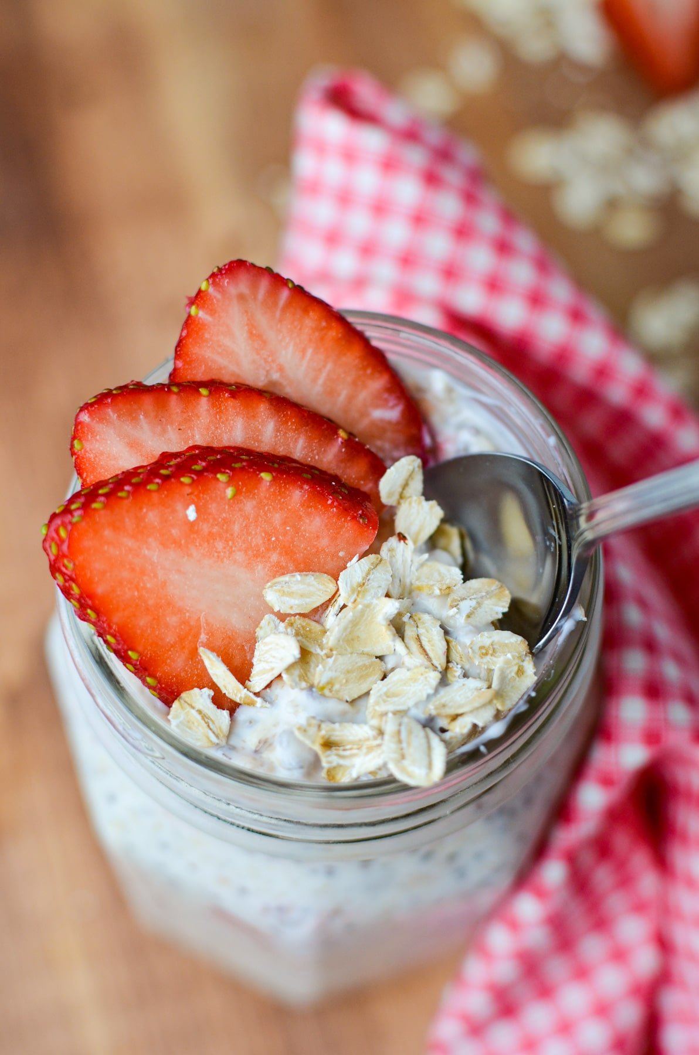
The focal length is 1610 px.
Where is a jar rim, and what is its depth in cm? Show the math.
Position in the image: (358, 791)
Endpoints: (180, 787), (586, 483)
Span in the image = sqrt((586 - 180)^2 + (787 - 483)^2) = 507 px
Actual span ≈ 6.7 cm
Distance from the camera = focal length * actual span / span in the image = 1610 * 6.7 / 507 = 21.3 cm
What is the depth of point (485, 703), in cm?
20.5
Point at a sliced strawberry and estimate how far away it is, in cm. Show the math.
Position in the image: (199, 554)
Endpoints: (72, 601), (363, 494)
Span in the image = sqrt((363 - 72)^2 + (601 - 494)^2) = 310 px
Actual span ≈ 4.0 cm
Distance from the camera = focal length * actual span / span in the image = 1610 * 4.0 / 310 = 20.8 cm
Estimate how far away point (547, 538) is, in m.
0.22
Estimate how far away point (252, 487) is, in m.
0.20
